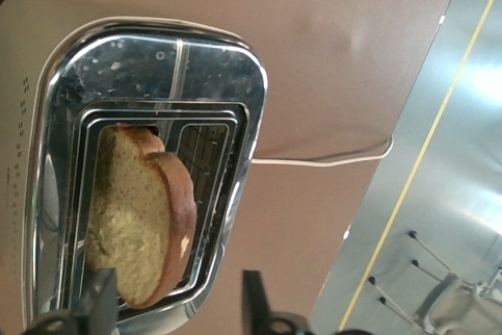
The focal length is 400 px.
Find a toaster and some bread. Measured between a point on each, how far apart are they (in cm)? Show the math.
Toaster: pixel (84, 60), depth ≈ 20.2 cm
Bread: pixel (141, 222), depth ≈ 22.8 cm
Offset in the image plane ≈ 8.9 cm
Depth offset = 22.8 - 20.2 = 2.6 cm
Straight-line distance = √(offset in the image plane² + depth offset²) = √(8.9² + 2.6²) = 9.3 cm
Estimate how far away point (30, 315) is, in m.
0.256
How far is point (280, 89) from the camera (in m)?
0.554
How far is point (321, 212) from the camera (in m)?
0.755
